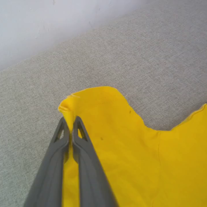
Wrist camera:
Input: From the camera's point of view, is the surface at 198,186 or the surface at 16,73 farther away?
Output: Looks like the surface at 16,73.
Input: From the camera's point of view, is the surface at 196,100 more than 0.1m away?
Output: yes
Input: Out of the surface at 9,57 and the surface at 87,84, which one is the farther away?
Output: The surface at 9,57, I'd say.
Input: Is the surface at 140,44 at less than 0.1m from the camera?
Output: no
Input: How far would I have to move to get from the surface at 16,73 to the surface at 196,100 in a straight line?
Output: Straight line: 0.246m.
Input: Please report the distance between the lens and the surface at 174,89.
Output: Depth: 0.199m.
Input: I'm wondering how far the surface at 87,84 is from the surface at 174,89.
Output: Just about 0.111m.
